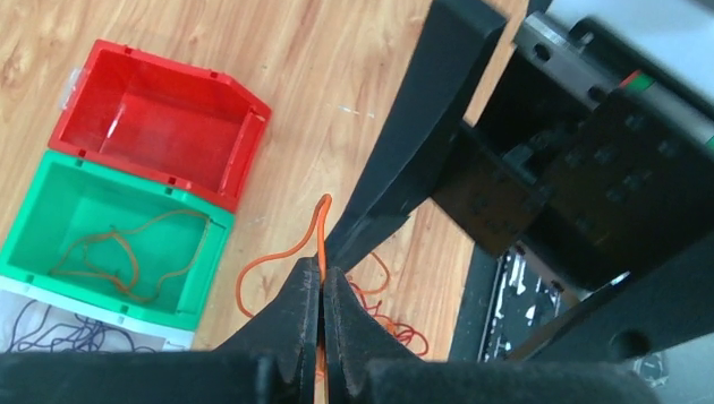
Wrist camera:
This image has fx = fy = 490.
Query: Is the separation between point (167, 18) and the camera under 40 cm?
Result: no
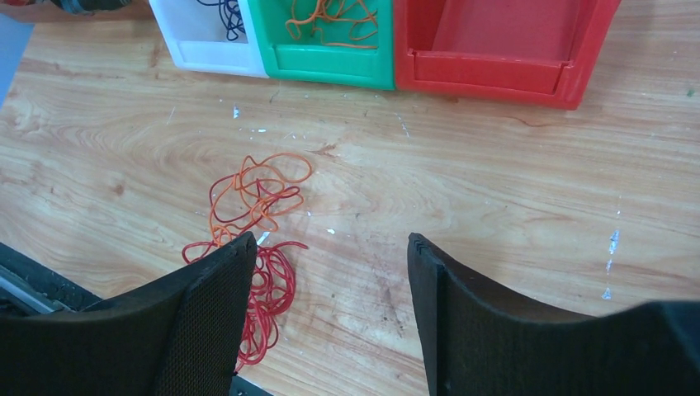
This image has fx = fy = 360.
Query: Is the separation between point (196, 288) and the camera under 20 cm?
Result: yes
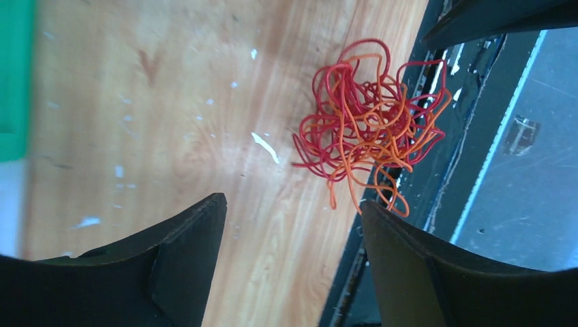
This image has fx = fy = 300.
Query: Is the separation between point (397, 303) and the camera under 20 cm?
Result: yes
